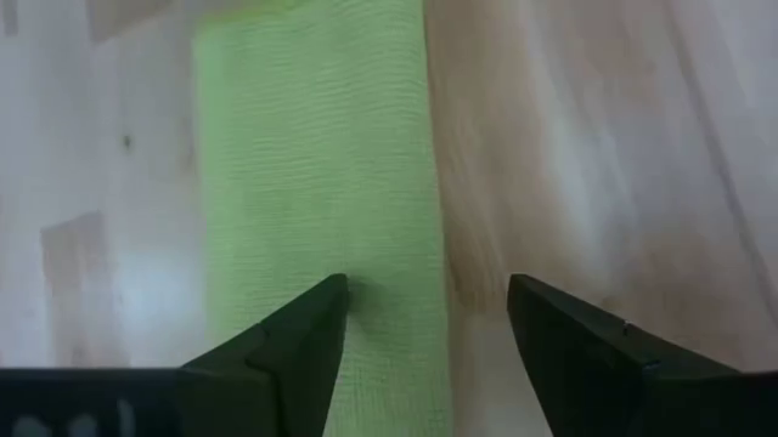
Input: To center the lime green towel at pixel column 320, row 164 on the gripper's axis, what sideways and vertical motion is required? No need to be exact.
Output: The in-plane displacement between the gripper axis and the lime green towel at pixel column 320, row 164 amounts to 3 centimeters left and 3 centimeters up.
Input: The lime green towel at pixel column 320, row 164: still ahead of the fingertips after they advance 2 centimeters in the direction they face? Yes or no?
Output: yes
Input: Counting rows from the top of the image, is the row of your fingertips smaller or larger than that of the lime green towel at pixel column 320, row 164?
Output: The row number is larger for the fingertips.
